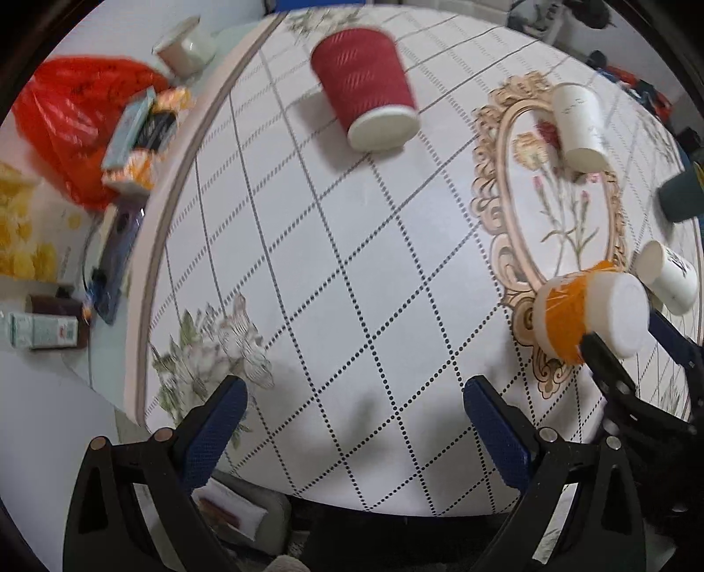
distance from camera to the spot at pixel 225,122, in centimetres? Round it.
24 centimetres
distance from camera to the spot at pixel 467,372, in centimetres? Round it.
20 centimetres
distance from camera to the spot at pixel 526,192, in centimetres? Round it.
20 centimetres
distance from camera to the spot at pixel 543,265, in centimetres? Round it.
20 centimetres
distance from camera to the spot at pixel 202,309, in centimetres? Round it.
23 centimetres
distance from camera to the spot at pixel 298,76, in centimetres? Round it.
23 centimetres
